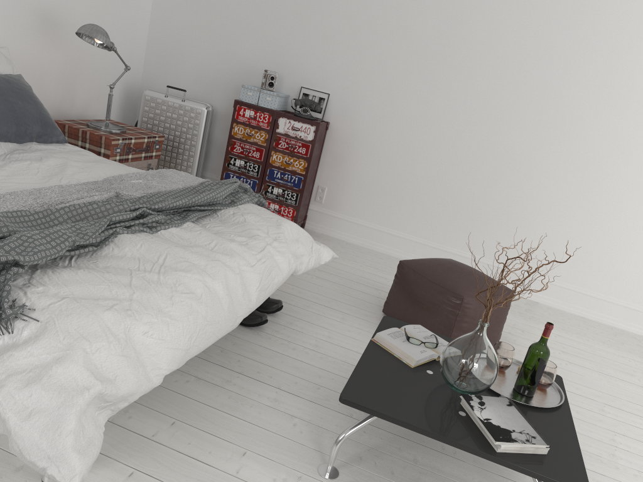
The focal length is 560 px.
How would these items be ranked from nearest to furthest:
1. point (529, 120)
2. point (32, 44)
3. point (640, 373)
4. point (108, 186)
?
point (108, 186)
point (640, 373)
point (32, 44)
point (529, 120)

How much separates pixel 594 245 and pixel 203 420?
11.1 ft

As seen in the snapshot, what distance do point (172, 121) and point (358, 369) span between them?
3368 millimetres

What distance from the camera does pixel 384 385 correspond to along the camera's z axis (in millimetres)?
1998

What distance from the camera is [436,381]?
2.12 metres

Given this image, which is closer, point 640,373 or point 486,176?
point 640,373

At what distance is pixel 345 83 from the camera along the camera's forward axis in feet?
14.9

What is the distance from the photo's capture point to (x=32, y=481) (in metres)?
1.62

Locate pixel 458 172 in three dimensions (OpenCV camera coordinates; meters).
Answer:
(1.09, -0.54, 4.42)

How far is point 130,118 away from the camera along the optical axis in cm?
507

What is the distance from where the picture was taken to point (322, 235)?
4777 millimetres

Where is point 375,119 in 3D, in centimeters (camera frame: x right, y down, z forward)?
(44, -99, 452)

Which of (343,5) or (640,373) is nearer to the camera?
(640,373)

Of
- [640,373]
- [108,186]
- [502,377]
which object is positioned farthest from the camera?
[640,373]

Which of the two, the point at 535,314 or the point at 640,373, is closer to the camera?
the point at 640,373

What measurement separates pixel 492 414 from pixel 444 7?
10.8 ft

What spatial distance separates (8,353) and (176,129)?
3.58 m

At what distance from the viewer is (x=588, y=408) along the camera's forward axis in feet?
9.49

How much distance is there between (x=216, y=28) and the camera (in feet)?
15.6

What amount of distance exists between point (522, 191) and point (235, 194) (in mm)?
2397

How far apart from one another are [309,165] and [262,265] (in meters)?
2.14

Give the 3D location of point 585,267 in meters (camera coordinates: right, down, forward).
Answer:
(2.03, 0.21, 4.29)

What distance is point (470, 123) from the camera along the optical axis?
14.2 feet
